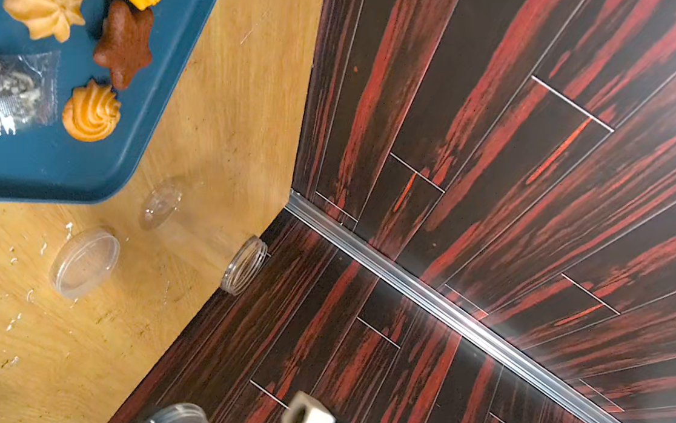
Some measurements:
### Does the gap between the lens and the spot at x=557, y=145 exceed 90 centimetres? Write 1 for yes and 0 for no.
0

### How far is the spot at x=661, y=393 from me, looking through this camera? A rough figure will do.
About 71 centimetres

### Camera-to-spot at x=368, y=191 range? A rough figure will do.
About 80 centimetres

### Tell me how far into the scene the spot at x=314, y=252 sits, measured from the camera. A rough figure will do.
About 91 centimetres

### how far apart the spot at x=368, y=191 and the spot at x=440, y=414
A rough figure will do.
About 45 centimetres

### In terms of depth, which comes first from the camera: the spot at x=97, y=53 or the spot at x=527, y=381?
The spot at x=97, y=53

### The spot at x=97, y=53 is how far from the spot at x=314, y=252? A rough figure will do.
About 68 centimetres

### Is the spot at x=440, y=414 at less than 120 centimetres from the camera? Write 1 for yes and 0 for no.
1

